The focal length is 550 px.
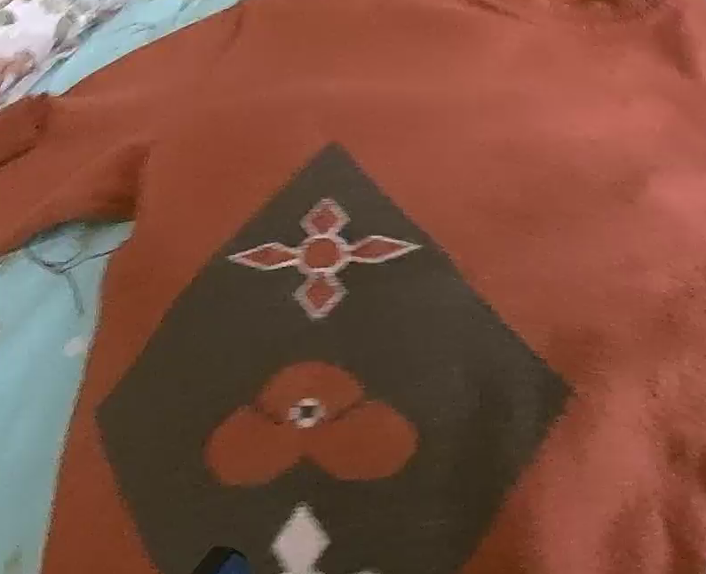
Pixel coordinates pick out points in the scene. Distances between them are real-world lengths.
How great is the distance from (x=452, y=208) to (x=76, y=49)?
382 mm

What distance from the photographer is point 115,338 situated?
0.683ft

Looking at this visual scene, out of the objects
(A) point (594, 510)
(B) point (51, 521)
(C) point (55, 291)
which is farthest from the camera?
(C) point (55, 291)

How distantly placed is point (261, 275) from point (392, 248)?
0.051 m

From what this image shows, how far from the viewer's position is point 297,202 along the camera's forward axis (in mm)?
232

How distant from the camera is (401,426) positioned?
0.165 meters

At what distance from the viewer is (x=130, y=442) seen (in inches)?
6.97

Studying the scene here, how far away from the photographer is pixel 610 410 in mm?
156

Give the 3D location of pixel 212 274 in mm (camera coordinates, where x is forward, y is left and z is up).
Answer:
(215, 56, 7)

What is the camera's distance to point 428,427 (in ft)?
0.534

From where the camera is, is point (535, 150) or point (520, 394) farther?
point (535, 150)

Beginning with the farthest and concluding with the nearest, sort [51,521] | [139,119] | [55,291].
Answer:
[139,119] > [55,291] > [51,521]

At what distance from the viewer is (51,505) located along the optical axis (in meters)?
0.168

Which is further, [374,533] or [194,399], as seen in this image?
[194,399]

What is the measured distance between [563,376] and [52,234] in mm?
260

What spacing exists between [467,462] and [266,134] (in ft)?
0.597

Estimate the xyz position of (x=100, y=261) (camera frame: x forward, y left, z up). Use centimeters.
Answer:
(24.3, 12.1, 1.7)

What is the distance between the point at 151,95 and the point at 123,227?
11.0 cm

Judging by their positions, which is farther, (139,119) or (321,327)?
(139,119)

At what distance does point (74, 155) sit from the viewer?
0.965 feet

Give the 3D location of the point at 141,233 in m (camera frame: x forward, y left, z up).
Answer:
(0.232, 0.095, 0.027)

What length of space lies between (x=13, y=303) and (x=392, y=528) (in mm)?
217

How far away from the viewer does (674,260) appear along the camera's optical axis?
0.635 feet
